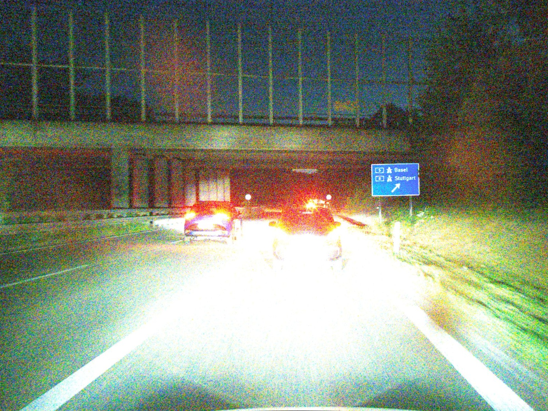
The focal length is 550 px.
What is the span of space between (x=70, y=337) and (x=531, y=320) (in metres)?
5.42

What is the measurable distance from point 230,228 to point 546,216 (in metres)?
10.7

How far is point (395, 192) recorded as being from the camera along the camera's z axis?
3118 centimetres

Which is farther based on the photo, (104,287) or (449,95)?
(449,95)

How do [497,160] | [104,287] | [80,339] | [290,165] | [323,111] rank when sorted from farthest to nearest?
[290,165]
[323,111]
[497,160]
[104,287]
[80,339]

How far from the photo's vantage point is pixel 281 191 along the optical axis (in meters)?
11.7

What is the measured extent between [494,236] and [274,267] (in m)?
8.71

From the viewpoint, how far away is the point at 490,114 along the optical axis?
809 inches

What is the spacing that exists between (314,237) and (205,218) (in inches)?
346

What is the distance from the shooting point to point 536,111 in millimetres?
17850

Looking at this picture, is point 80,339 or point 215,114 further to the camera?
point 215,114

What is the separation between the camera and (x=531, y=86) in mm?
20483

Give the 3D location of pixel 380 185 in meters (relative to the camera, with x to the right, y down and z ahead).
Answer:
(6.04, -1.10, 31.24)

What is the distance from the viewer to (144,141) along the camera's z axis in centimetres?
3344

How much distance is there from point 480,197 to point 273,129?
15.3m

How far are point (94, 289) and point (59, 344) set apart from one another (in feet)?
13.2

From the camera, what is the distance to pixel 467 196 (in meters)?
26.5

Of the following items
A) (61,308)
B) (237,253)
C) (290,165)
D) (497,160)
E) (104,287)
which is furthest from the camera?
(290,165)

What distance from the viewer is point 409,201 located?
119ft

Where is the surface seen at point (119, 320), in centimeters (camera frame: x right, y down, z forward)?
(-199, 141, 721)

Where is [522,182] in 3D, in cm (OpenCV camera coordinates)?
(934, -82, 2044)

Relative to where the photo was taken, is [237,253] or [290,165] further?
[290,165]

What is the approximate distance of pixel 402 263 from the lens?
12.3 m
